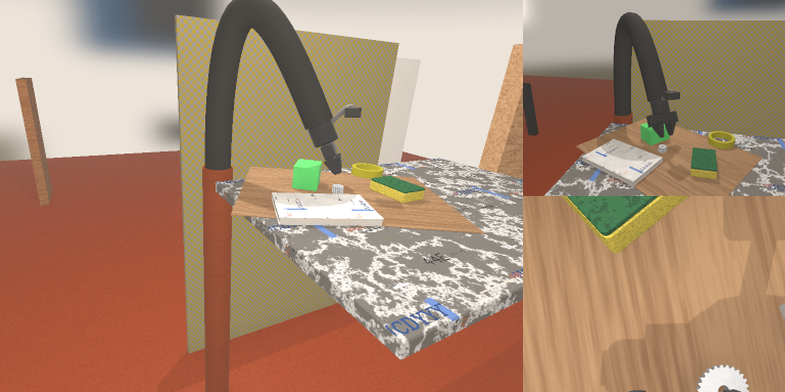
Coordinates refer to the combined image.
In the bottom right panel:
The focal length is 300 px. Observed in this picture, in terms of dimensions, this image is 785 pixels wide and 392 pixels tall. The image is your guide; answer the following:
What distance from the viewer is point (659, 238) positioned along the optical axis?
203 mm

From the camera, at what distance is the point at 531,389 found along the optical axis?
0.186 meters

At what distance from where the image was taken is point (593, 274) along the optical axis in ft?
0.657

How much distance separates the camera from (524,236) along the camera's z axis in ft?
0.687

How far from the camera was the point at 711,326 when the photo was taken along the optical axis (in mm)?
186

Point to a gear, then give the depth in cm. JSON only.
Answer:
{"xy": [713, 384], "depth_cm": 16.0}

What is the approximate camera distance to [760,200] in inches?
8.03

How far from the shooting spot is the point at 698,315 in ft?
0.619

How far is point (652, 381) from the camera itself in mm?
181
